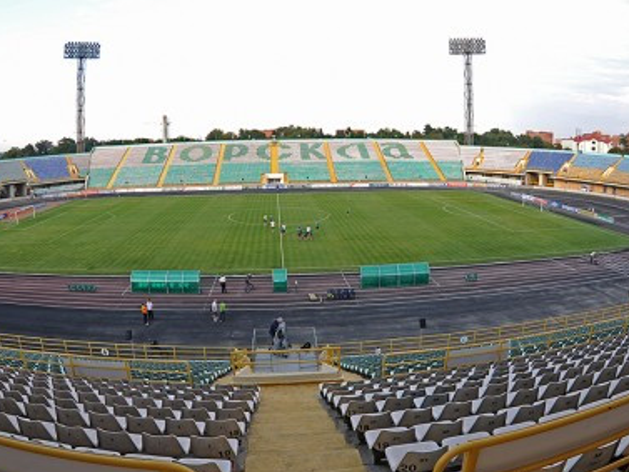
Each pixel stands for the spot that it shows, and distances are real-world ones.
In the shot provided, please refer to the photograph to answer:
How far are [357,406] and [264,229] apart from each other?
131ft

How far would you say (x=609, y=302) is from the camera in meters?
28.1

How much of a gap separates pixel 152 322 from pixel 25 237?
27265mm

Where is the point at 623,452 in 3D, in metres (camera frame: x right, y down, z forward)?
(2.87, 2.02, 4.78)

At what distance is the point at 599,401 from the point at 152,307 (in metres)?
24.9

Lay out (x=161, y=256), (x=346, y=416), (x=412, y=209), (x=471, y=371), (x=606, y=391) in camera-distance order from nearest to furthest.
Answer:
1. (x=606, y=391)
2. (x=346, y=416)
3. (x=471, y=371)
4. (x=161, y=256)
5. (x=412, y=209)

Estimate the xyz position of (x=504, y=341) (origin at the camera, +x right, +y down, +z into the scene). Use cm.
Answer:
(752, 416, 2036)

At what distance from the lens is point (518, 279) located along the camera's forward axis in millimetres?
32304

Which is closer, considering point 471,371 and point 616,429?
point 616,429

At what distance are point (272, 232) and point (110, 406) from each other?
37745 mm

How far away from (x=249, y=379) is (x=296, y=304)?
14.2 metres

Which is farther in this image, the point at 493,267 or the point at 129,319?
the point at 493,267

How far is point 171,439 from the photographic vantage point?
5680 millimetres

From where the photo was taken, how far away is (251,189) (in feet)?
258

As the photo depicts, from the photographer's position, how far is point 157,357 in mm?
22455

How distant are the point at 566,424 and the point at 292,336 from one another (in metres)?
21.1

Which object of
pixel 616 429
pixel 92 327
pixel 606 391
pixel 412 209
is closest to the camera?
pixel 616 429

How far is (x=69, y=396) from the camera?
9.32 m

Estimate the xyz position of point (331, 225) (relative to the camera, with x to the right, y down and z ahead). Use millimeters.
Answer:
(1592, -925, 48831)

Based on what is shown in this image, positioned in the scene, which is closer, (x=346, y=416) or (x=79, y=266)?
(x=346, y=416)

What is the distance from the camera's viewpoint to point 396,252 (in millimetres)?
38701

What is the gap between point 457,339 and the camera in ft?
77.4

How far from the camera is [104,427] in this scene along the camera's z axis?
6.96m
